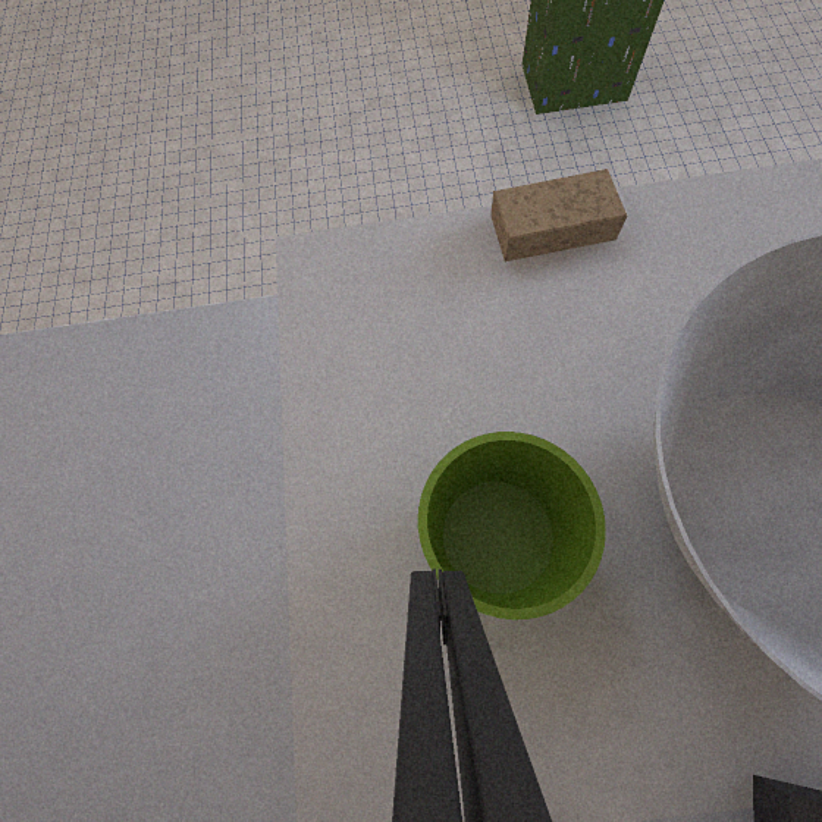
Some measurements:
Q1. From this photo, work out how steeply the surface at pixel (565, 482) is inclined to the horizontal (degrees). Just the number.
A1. 87

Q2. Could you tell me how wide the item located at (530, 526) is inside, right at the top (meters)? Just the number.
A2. 0.062

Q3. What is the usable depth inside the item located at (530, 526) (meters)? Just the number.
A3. 0.051

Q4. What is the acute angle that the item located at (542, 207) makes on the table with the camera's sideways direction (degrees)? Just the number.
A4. 11

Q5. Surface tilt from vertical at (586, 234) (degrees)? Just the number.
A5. 0

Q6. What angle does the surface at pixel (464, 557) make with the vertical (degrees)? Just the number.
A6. 90

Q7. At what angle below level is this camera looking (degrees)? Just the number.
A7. 70

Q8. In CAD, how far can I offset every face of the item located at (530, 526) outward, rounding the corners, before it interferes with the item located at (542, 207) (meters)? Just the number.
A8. 0.120

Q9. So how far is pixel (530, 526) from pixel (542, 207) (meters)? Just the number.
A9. 0.170

